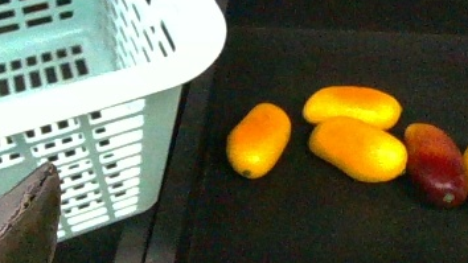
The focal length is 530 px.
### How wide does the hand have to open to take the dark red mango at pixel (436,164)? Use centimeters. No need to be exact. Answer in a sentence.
From the image, the width of the dark red mango at pixel (436,164) is estimated at 6 cm.

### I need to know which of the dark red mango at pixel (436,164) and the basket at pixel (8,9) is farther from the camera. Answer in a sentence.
In this photo, of the dark red mango at pixel (436,164) and the basket at pixel (8,9), the more distant one is the dark red mango.

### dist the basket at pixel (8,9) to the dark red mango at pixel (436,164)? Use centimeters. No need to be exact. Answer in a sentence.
Measured point to point, the basket at pixel (8,9) and the dark red mango at pixel (436,164) are 47 cm apart.

